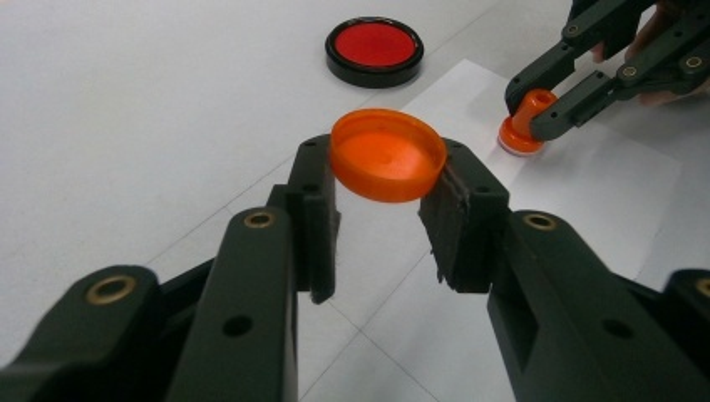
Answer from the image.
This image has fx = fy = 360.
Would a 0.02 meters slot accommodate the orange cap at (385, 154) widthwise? No
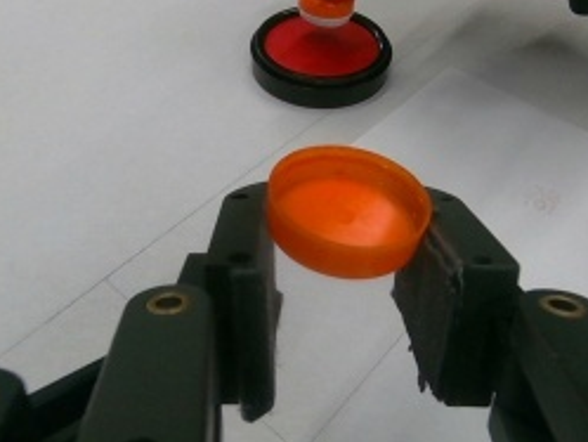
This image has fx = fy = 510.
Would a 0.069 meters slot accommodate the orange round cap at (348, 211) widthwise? Yes
